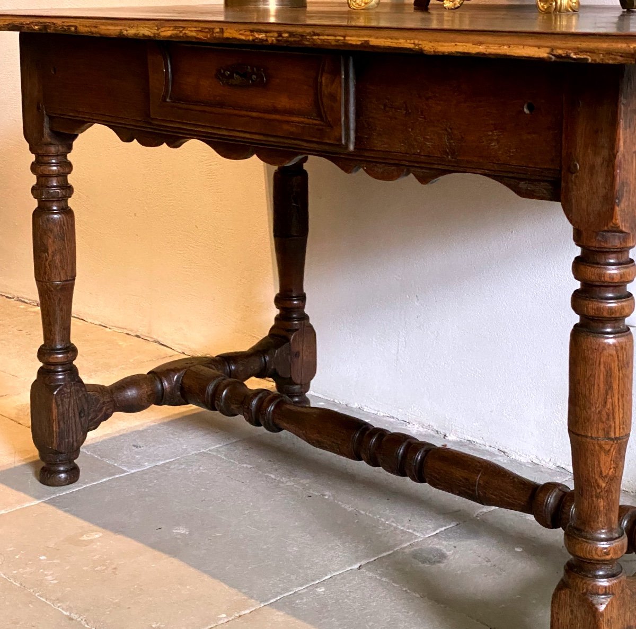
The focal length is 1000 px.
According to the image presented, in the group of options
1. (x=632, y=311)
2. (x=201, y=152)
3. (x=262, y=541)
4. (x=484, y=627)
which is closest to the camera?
(x=632, y=311)

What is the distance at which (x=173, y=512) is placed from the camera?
221 cm

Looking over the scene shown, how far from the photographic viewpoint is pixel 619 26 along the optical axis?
4.68ft

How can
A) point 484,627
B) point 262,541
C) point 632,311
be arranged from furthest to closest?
point 262,541 → point 484,627 → point 632,311

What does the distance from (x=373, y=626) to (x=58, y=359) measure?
3.27 feet

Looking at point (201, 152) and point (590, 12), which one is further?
point (201, 152)

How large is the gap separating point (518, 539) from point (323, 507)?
0.43 metres

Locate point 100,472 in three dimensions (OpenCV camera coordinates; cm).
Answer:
(-53, 38, 243)

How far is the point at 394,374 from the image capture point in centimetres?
272

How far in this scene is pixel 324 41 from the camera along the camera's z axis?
1.44 metres

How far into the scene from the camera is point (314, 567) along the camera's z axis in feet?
6.42

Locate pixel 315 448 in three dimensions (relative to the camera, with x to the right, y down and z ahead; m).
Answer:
(-0.01, 0.34, 2.56)

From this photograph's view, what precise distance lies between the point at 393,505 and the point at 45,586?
2.55 feet

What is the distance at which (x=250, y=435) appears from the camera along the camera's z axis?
8.75ft

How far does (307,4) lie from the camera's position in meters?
2.57

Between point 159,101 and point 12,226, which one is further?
point 12,226

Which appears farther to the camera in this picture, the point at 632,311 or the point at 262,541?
the point at 262,541

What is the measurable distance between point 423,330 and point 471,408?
0.78ft

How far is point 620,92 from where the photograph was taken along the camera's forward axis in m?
1.25

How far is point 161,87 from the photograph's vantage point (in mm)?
1840

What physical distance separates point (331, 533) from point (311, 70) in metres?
1.01

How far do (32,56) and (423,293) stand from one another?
43.9 inches

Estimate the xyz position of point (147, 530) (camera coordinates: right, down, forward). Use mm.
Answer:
(-362, 458, 2119)
